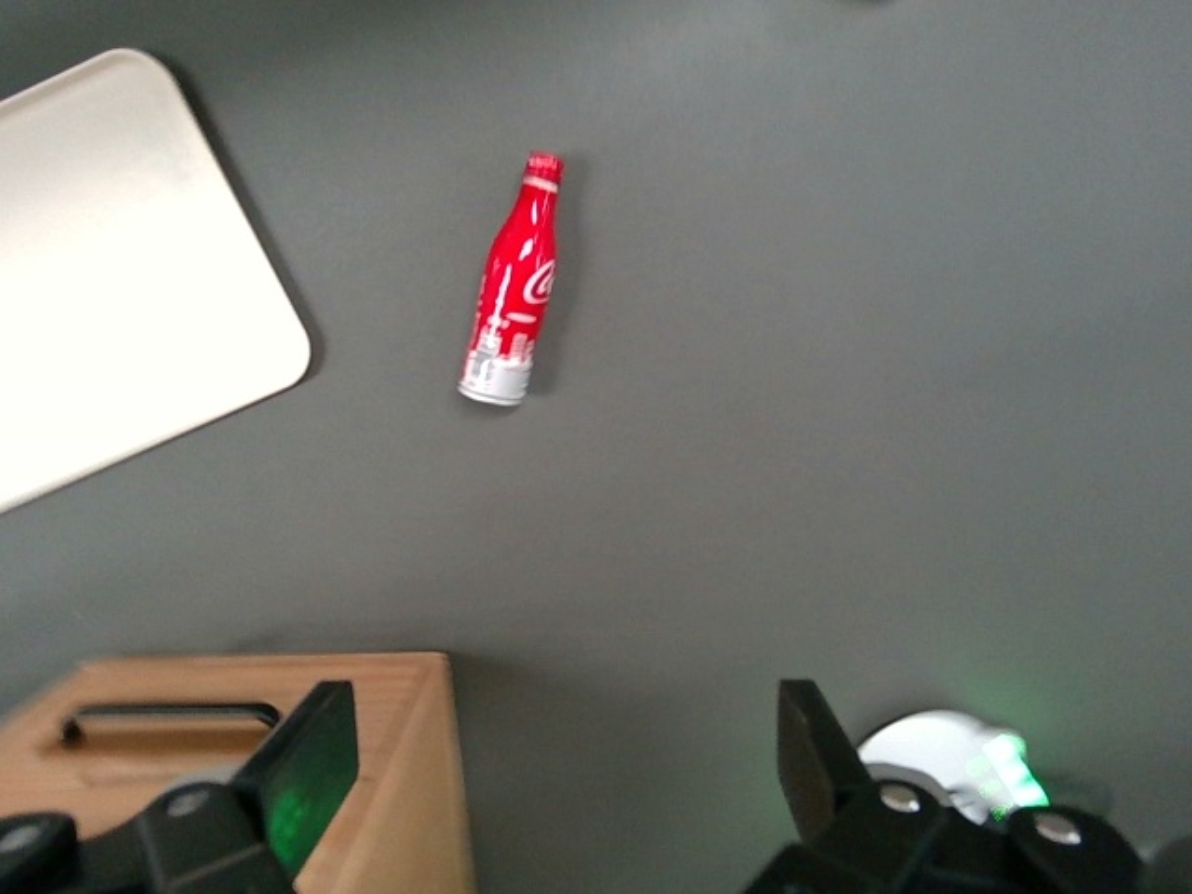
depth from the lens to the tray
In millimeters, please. 560 millimeters.
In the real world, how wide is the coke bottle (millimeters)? 50 millimeters.
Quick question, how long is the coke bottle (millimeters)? 188 millimeters.
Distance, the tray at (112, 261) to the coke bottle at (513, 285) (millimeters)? 325 millimeters.
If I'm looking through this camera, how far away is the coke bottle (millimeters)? 521 millimeters.
